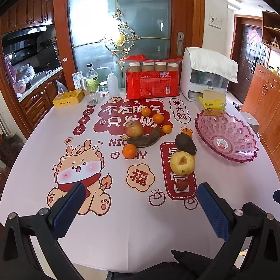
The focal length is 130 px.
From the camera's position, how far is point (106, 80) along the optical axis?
0.673 m

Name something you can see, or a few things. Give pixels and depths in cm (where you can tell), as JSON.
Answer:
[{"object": "browned banana", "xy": [144, 138], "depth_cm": 43.8}, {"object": "empty pink glass bowl", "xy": [226, 138]}, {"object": "small red fruit", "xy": [182, 184], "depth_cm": 32.7}, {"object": "dark avocado", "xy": [185, 144], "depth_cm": 39.7}, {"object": "red-green apple", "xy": [133, 129], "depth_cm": 43.7}, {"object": "yellow tissue pack", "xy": [213, 103], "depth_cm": 56.6}]

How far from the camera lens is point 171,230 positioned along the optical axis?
0.848ft

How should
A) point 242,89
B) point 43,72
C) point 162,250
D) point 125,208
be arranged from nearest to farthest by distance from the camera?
1. point 162,250
2. point 125,208
3. point 43,72
4. point 242,89

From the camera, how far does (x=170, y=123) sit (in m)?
0.541

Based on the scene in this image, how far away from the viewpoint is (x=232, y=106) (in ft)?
2.224

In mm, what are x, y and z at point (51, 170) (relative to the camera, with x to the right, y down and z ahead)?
(-310, 102, 381)

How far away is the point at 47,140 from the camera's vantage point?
19.20 inches

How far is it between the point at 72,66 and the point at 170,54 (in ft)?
2.025

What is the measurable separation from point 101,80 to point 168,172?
2.164ft

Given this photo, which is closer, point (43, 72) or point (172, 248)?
point (172, 248)

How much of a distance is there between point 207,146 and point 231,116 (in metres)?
0.207

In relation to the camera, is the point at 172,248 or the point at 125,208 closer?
the point at 172,248

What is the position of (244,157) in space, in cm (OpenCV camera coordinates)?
(36.0, 5.6, 34.8)

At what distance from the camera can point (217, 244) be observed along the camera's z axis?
0.212 metres

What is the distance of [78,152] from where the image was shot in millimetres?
436

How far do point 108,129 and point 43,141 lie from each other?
314 millimetres

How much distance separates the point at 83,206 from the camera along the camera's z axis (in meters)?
0.302
